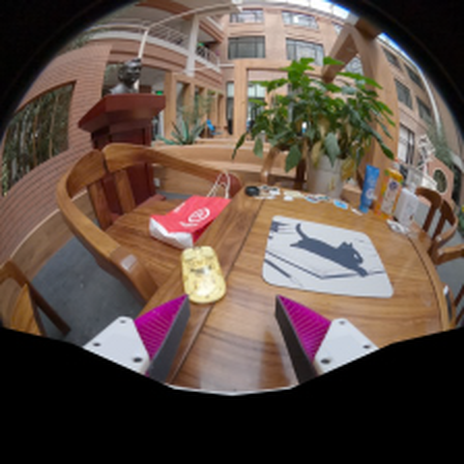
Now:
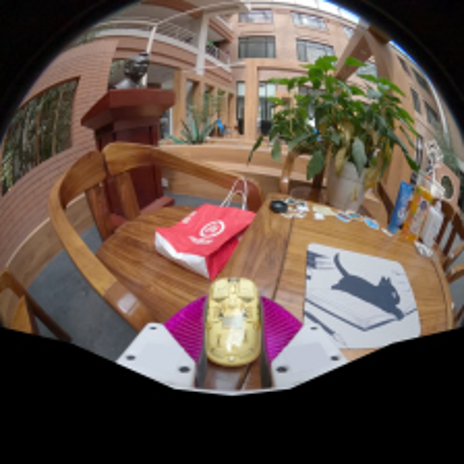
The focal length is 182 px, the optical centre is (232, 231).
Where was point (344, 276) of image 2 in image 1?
[303, 238]
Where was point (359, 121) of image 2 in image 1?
[335, 116]
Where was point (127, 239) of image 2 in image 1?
[124, 228]
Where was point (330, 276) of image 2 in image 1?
[290, 238]
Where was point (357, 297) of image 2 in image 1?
[314, 253]
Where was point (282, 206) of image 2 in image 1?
[256, 190]
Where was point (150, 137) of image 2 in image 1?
[143, 138]
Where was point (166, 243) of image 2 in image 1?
[159, 226]
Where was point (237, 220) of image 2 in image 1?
[220, 207]
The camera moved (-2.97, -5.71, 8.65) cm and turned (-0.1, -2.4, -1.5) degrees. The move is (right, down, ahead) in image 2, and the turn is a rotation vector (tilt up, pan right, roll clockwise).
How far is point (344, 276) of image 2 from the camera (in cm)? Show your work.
In image 1: (303, 238)
Lens distortion: too large to triangulate
Depth by eye ≈ 25.5 cm
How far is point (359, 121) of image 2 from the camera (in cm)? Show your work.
In image 1: (335, 116)
Lens distortion: too large to triangulate
Depth by eye ≈ 60.9 cm
